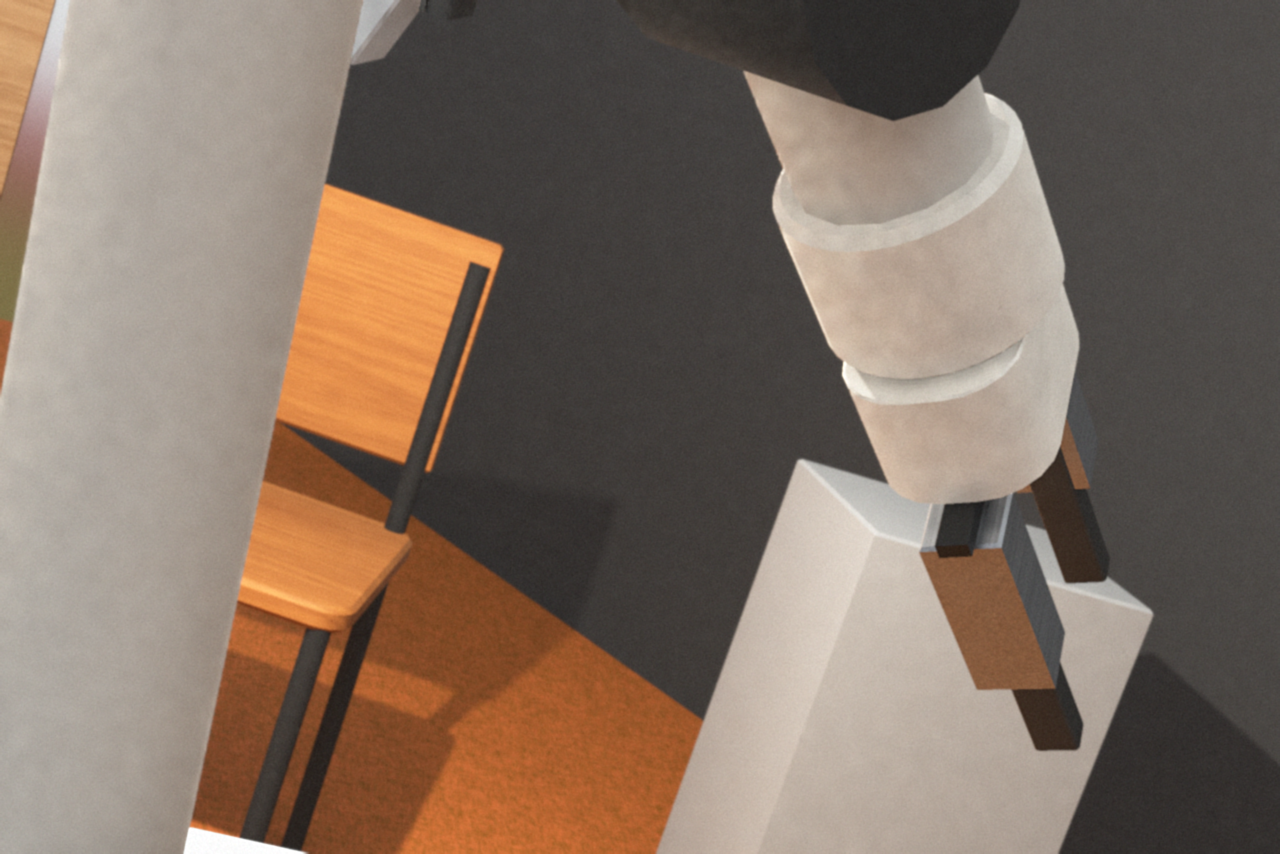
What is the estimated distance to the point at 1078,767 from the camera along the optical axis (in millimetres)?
2415

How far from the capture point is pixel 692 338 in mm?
3933

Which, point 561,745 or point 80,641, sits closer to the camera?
point 80,641

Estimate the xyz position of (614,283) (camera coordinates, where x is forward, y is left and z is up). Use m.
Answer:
(4.115, 0.052, 0.291)

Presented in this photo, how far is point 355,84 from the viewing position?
4.87 meters

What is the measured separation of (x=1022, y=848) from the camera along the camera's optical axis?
242.8 cm

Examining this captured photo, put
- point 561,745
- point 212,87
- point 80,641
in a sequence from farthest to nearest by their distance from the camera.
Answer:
point 561,745
point 80,641
point 212,87

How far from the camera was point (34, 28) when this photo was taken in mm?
3610

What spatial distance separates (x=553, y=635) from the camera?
13.109 ft

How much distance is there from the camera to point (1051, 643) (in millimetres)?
610

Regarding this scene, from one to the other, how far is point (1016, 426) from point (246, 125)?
253mm

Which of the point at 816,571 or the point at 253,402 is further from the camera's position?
the point at 816,571

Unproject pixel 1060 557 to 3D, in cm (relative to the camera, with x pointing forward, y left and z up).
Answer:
(69.1, -14.3, -4.4)

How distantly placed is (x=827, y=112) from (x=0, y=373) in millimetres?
4263

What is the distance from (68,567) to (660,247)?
11.937ft

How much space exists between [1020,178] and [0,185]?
3.39 meters

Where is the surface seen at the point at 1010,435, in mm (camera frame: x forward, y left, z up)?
(563, -103, -2)

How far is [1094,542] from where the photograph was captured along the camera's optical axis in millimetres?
684

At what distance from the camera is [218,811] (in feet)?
8.93

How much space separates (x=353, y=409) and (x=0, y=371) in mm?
2227

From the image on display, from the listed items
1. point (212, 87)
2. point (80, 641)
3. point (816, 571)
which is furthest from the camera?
point (816, 571)

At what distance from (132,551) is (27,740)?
48mm

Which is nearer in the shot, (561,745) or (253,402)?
(253,402)
